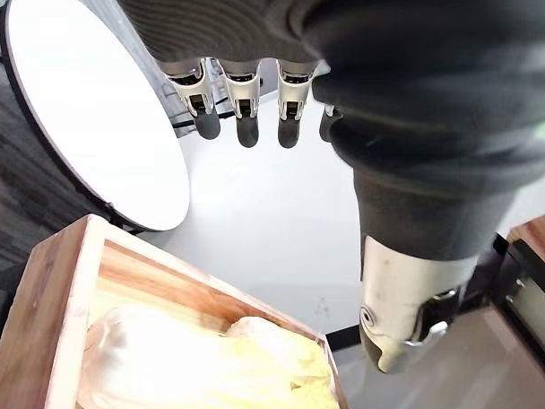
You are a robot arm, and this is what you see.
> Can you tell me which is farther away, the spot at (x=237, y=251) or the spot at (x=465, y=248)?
Looks like the spot at (x=237, y=251).
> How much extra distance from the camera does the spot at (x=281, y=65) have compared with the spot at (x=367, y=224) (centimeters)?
By about 6.1 cm.
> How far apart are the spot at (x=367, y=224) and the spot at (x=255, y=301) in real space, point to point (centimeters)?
Just about 28.6 cm.
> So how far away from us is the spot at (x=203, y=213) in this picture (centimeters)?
101.3 cm or so.
